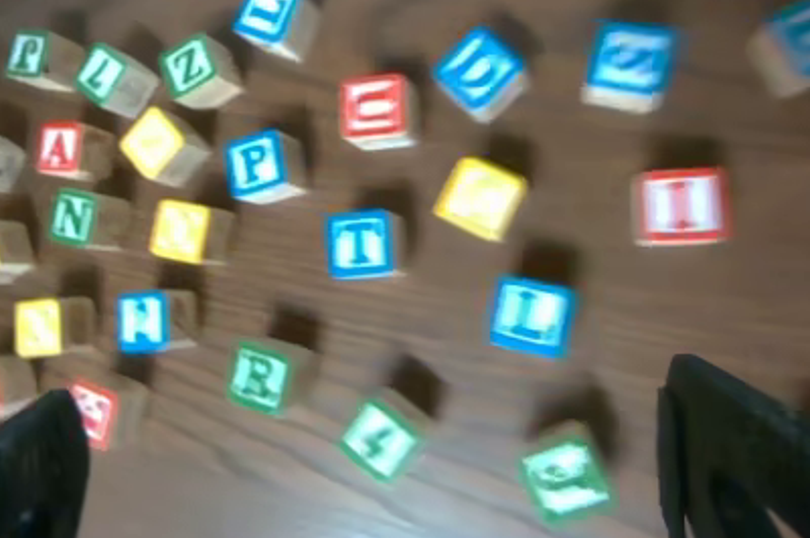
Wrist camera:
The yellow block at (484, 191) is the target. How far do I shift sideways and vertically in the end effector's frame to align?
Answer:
The gripper should go 5.8cm right and 5.3cm down.
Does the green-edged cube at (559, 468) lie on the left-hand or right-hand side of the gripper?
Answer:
My answer: right.
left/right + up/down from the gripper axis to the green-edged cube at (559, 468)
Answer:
Move the gripper 8.5cm right and 14.7cm down.
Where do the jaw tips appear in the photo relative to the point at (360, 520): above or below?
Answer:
In the photo, the jaw tips are above the point at (360, 520).
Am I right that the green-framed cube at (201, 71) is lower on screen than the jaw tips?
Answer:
No.
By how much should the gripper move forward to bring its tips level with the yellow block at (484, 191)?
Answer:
Around 19.8cm forward.
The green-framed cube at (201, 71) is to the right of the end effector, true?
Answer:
no
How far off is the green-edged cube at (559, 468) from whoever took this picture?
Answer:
Close to 27.1cm.
